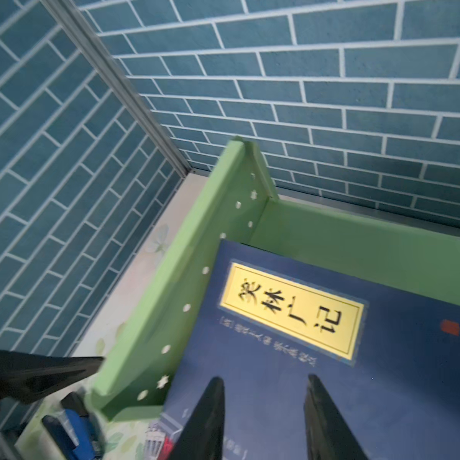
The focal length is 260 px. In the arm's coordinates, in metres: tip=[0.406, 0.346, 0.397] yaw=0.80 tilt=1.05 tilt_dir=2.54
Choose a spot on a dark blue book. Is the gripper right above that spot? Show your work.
Dark blue book: at (436, 376)
Spot straight below the gripper: (291, 398)
Gap right in the image ~ 0.073 m
Gap up in the image ~ 0.007 m
Image right, in the arm's axes = (cos(yaw), sin(yaw)) = (cos(0.80), sin(0.80)) = (0.697, 0.717)
Image up, in the arm's axes = (-sin(yaw), cos(yaw)) = (-0.717, 0.697)
Move = gap right * image right + gap up * image up = 0.073 * (0.697, 0.717) + 0.007 * (-0.717, 0.697) = (0.046, 0.057) m
Goal = tip + move = (0.406, 0.346) + (0.046, 0.057) = (0.452, 0.403) m
Length of the move = sqrt(0.046**2 + 0.057**2) = 0.073 m
Lined up (within 0.02 m)? 0.073 >= 0.02, so no
